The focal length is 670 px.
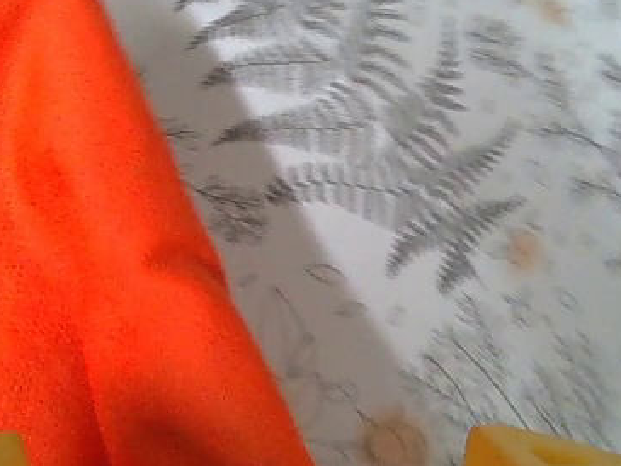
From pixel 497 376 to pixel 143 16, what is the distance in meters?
0.16

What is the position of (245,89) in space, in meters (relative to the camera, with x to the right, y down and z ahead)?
(-0.020, -0.044, 0.202)

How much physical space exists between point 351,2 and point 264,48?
0.04 meters

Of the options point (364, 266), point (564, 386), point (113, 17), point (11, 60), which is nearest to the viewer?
point (11, 60)

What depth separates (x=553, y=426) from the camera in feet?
0.74

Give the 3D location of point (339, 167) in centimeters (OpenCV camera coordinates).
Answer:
(0.9, -2.1, 21.0)

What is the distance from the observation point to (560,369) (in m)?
0.23

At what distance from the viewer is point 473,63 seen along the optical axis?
24.0cm

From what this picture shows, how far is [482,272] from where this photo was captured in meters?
0.23

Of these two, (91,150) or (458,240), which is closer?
(91,150)

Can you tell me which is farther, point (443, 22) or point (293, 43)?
point (443, 22)

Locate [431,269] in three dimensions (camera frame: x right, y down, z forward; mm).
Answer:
(38, 11, 218)

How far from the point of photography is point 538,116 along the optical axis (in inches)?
9.75

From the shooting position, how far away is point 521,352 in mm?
226

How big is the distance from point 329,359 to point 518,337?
6.9 cm

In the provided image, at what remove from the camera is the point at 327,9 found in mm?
219

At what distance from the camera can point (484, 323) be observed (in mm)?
222

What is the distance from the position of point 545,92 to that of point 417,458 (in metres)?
0.14

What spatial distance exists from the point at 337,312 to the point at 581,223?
103mm

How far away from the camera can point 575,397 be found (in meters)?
0.23

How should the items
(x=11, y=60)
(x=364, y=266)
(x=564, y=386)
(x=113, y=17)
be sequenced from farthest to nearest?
(x=564, y=386) > (x=364, y=266) > (x=113, y=17) > (x=11, y=60)

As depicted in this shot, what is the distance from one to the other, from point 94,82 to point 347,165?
0.10 meters

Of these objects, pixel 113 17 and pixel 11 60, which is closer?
pixel 11 60
